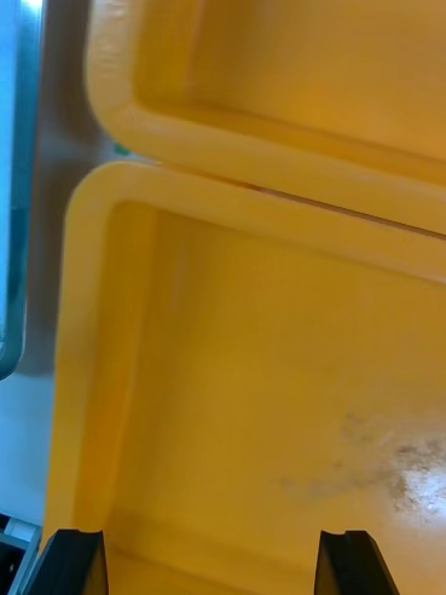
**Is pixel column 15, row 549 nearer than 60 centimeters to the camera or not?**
yes

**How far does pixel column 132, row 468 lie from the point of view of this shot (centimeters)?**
around 30.5 centimeters

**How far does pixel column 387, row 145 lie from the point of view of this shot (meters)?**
around 0.212 meters

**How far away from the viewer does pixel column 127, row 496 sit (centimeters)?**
around 31.4 centimeters

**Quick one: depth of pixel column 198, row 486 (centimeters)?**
around 30.1 centimeters

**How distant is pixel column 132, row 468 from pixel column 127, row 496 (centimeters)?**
around 2.5 centimeters

